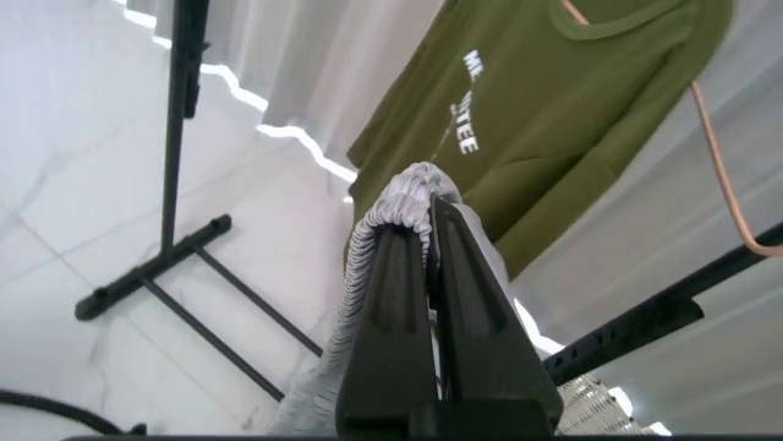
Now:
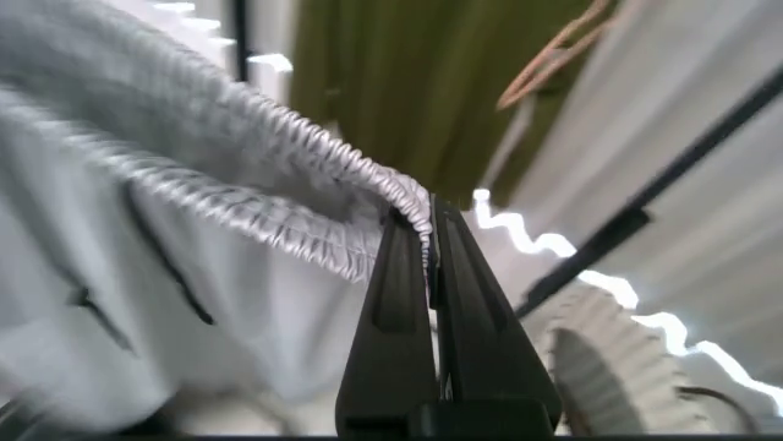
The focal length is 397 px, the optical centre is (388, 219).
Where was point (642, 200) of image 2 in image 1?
[694, 289]
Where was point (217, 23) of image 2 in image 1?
[156, 24]
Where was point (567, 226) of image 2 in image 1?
[524, 291]
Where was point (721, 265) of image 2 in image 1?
[677, 346]
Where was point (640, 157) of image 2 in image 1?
[609, 228]
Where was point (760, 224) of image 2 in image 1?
[719, 308]
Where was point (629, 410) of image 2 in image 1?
out of view
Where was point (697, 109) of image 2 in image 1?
[671, 186]
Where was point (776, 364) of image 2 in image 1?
out of view
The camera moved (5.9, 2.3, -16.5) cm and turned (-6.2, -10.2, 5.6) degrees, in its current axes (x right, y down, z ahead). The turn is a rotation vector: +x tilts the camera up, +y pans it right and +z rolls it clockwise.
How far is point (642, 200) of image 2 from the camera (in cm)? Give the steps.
Same point in image 1: (694, 289)
Lens distortion: small
With the camera's turn undone = (694, 289) rotated by (6.2, 10.2, -5.6) degrees = (826, 215)
Parallax in x = 826 - 642 = 184 px
Pixels from centre = 826 - 388 = 438 px
Depth = (focal length * move right - pixels from centre * move ahead) / parallax = (397 * 5.9 - 438 * (-16.5)) / 184 = (2342.3 - (-7227)) / 184 = 9569.3 / 184 = 52.0 cm
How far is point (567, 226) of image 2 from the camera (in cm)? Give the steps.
Same point in image 1: (524, 291)
Lens distortion: small
With the camera's turn undone = (524, 291) rotated by (6.2, 10.2, -5.6) degrees = (612, 233)
Parallax in x = 612 - 567 = 45 px
Pixels from centre = 612 - 388 = 224 px
Depth = (focal length * move right - pixels from centre * move ahead) / parallax = (397 * 5.9 - 224 * (-16.5)) / 45 = (2342.3 - (-3696)) / 45 = 6038.3 / 45 = 134.2 cm
